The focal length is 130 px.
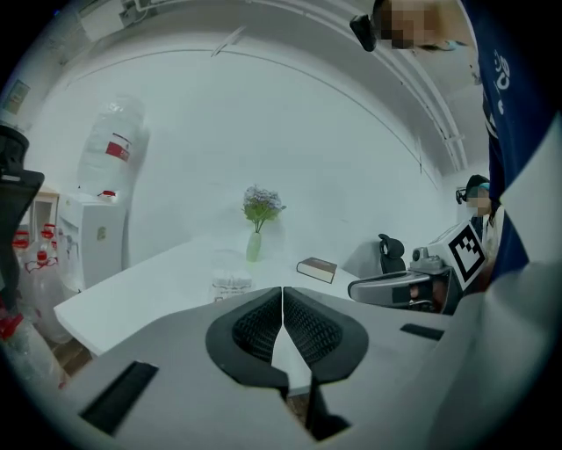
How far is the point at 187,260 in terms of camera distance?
1.248 feet

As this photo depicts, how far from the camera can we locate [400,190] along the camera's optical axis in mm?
1081

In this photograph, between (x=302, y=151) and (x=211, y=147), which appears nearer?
(x=211, y=147)

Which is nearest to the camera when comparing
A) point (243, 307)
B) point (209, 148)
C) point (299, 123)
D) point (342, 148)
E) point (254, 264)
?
point (243, 307)

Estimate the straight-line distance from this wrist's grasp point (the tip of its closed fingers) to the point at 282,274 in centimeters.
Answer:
43.3

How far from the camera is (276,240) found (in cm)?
73.3

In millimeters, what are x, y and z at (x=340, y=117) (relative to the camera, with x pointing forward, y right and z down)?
(834, 462, -844)

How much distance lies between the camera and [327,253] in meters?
0.83

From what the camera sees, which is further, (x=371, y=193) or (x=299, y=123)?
(x=371, y=193)

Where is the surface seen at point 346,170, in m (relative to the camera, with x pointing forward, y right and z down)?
(0.856, 0.461, -0.385)

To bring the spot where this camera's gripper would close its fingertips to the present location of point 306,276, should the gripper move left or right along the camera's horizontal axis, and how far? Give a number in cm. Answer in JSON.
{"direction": "right", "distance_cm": 9.9}

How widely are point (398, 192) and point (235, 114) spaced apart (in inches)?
60.73

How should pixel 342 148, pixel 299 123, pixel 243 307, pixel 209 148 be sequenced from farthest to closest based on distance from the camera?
1. pixel 342 148
2. pixel 299 123
3. pixel 209 148
4. pixel 243 307

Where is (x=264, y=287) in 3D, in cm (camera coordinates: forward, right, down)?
(36.5, -5.0, 18.8)

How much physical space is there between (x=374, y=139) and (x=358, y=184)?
1.809 ft

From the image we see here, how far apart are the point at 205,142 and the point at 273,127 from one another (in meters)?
0.41

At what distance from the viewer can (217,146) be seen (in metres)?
0.63

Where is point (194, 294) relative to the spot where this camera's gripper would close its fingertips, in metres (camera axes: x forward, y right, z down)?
(0.123, -0.193, 0.098)

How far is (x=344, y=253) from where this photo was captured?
87.7cm

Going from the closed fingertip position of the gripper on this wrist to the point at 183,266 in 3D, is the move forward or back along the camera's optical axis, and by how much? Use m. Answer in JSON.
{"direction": "forward", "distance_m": 0.222}

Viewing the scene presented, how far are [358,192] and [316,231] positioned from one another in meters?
0.46

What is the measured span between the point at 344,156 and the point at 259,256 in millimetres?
894

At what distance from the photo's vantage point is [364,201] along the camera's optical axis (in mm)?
917

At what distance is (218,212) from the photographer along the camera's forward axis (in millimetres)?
648

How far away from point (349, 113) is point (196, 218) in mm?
1389

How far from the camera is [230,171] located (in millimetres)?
654
